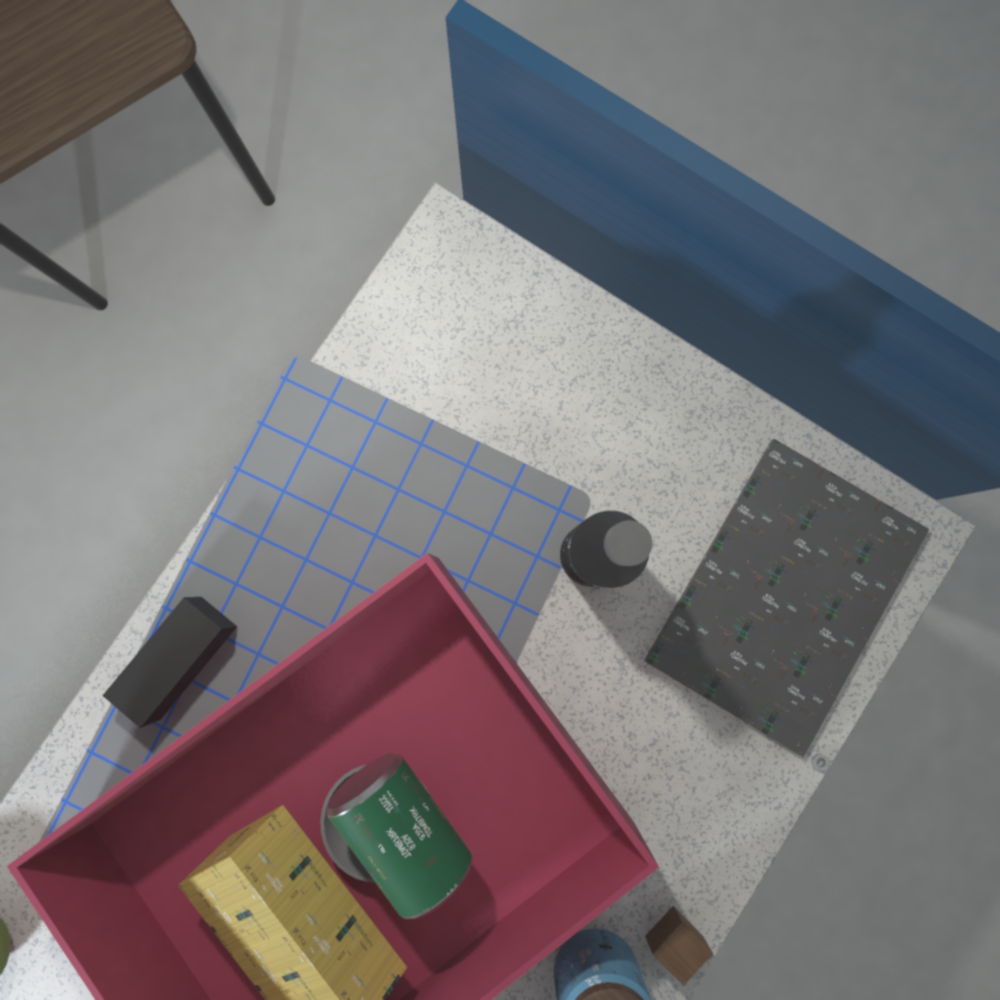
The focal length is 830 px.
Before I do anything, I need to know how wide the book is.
About 16.7 centimetres
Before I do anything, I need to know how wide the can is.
About 7.1 centimetres
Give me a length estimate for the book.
About 24.1 centimetres
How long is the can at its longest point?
About 12.2 centimetres
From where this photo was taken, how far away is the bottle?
About 55.5 centimetres
